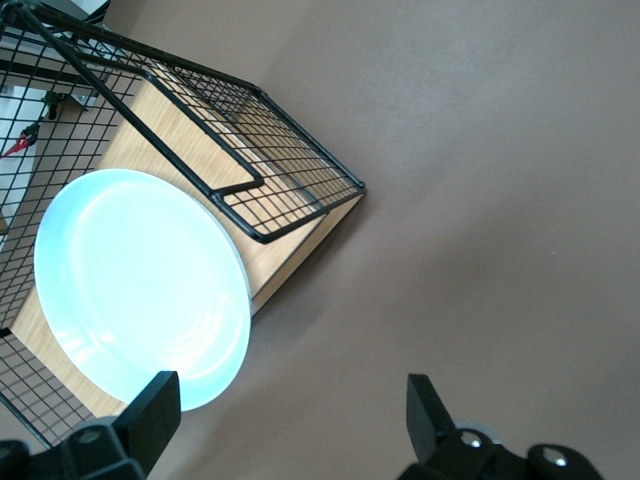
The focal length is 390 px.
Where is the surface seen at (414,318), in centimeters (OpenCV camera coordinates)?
(9.9, 8.3, 41.8)

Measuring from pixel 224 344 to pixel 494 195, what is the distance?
27.8 cm

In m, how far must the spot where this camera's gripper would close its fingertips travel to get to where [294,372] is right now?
0.330

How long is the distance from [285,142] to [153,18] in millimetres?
254

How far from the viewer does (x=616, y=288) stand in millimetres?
354

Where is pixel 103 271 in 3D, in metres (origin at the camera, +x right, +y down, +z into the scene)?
(-0.176, 0.024, 0.308)

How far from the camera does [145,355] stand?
320mm

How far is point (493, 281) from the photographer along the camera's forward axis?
0.386m

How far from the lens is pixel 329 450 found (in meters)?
0.489

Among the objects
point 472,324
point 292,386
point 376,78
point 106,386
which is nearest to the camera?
point 106,386

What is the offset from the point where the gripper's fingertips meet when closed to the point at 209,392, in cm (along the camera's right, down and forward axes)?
(-7.6, 5.6, 13.1)

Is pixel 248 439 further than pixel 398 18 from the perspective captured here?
Yes

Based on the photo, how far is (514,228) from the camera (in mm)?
369

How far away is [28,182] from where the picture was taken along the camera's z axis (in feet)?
1.518

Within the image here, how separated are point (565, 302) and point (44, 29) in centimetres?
44.4

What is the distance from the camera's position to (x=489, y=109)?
353 millimetres

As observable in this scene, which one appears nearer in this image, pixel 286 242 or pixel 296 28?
pixel 286 242

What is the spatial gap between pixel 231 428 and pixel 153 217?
1.203ft

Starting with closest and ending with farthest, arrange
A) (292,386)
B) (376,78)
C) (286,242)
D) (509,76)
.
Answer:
(286,242) → (509,76) → (376,78) → (292,386)

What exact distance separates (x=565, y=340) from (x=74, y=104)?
0.610 meters

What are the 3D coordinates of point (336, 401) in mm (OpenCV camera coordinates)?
(17, 195, 469)

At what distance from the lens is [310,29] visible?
0.383 metres

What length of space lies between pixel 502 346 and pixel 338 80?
319 millimetres

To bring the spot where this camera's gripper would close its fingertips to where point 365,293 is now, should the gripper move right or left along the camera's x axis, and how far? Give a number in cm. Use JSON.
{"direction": "right", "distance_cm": 5.8}

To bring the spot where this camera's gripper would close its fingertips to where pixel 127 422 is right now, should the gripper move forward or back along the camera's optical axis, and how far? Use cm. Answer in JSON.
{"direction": "back", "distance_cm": 5.0}

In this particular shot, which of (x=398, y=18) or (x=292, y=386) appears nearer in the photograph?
(x=398, y=18)

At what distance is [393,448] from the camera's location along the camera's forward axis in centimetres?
46.1
